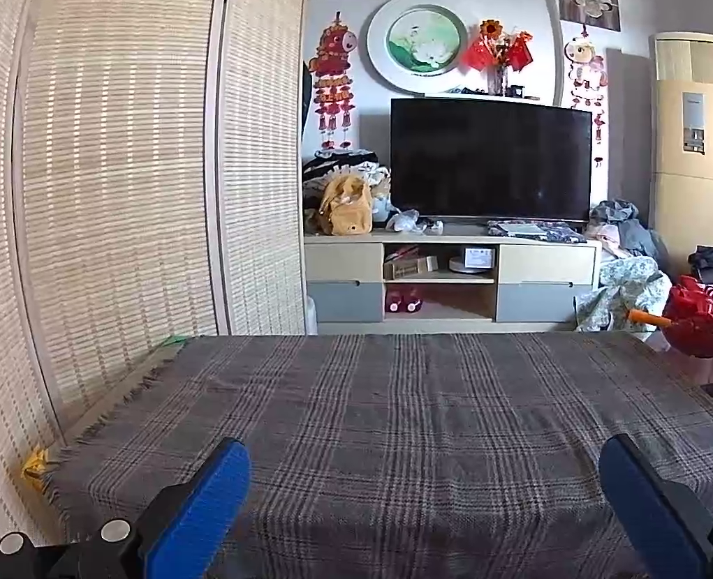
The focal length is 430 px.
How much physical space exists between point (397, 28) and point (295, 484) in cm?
236.8

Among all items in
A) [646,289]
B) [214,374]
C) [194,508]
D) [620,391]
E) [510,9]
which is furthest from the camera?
[510,9]

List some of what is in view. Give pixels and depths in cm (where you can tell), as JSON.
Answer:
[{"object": "woven screen", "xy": [113, 148], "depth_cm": 76.8}, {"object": "worktop", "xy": [406, 428], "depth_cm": 54.3}, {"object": "small yellow scrap", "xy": [36, 468]}]

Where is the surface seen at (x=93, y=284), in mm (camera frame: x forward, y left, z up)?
(788, 560, 19)

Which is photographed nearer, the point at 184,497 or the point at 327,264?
the point at 184,497

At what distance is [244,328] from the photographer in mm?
1131

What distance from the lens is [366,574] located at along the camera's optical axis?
398mm

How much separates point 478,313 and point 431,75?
4.325ft

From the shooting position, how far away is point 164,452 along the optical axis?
1.644 ft

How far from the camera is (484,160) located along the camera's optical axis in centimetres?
208.4

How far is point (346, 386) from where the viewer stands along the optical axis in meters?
0.669

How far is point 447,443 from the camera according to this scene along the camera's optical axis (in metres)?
0.501

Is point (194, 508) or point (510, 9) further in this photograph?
point (510, 9)

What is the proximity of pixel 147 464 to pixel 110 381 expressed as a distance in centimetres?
46.8

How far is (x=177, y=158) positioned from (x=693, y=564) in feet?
3.347

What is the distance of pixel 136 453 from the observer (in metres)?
0.493

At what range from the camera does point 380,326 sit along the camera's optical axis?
195.1 cm

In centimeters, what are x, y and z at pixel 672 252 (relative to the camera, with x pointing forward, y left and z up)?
(177.5, -159.8, 22.4)
